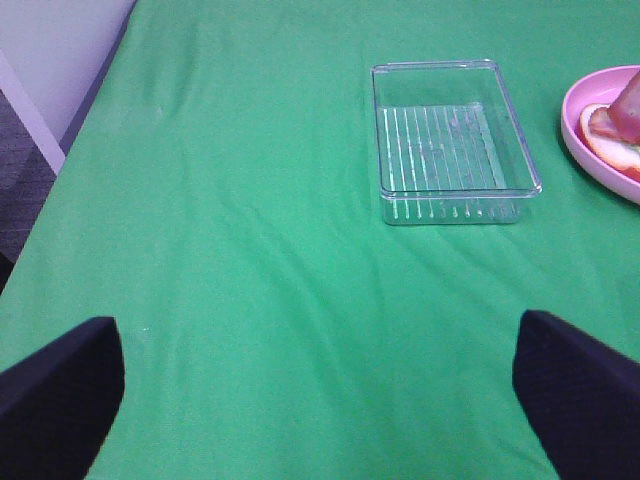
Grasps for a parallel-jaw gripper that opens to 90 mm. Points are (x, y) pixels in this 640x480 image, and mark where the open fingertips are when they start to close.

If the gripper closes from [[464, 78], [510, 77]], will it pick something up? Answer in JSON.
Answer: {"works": false, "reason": "slips"}

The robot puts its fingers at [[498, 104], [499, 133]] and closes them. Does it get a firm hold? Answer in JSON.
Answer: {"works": false, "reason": "too_narrow"}

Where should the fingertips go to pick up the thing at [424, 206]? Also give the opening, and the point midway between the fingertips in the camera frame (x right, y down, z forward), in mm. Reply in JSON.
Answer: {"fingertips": [[479, 139], [532, 138]], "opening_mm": 50, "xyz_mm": [185, -78, 489]}

